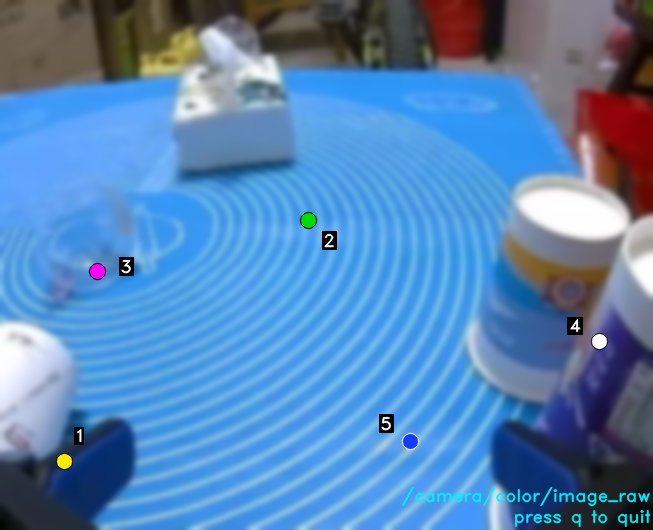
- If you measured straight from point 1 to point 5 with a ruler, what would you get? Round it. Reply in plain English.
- Around 16 centimetres.
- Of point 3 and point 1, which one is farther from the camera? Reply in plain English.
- Looks like point 3.
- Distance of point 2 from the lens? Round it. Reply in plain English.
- Somewhere near 37 centimetres.
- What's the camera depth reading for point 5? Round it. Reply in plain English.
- Roughly 23 centimetres from the viewpoint.
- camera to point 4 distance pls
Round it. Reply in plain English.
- Roughly 13 centimetres.
